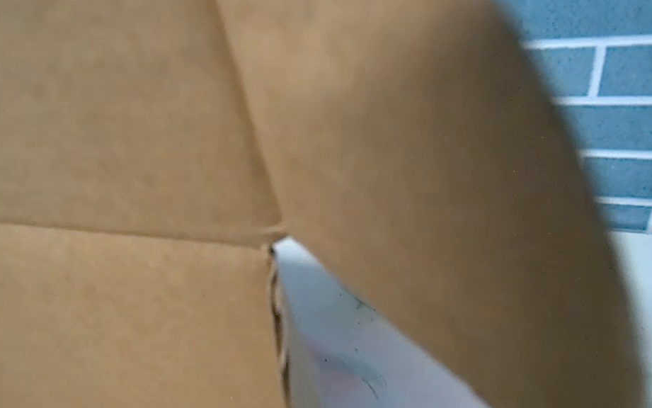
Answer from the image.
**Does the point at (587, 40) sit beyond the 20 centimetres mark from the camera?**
yes

